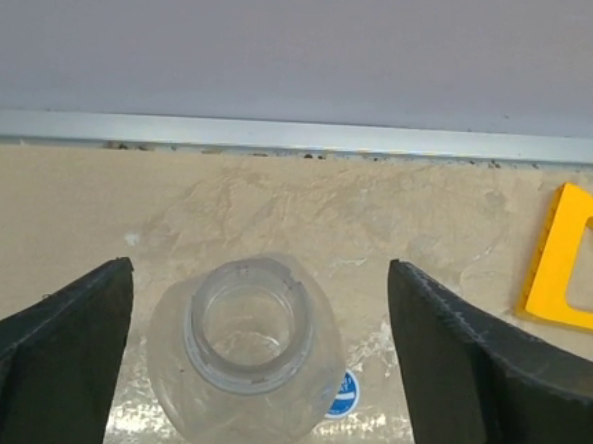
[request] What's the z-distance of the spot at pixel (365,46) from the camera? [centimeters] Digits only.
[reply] 30.0
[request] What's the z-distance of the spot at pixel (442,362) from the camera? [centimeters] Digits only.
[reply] 10.0
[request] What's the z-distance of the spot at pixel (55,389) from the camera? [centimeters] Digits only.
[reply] 9.9
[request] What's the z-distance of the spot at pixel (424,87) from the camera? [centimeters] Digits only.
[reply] 33.9
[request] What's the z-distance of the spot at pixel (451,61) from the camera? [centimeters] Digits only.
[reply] 31.1
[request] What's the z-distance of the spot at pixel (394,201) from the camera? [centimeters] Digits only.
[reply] 35.5
